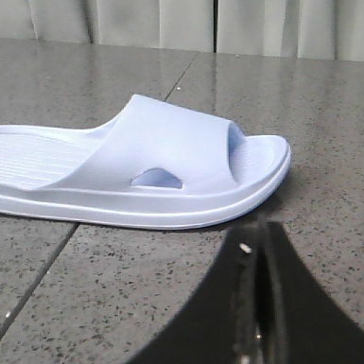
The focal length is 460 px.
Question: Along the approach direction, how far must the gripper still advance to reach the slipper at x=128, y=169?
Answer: around 158 millimeters

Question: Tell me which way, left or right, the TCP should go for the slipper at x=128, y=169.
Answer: left

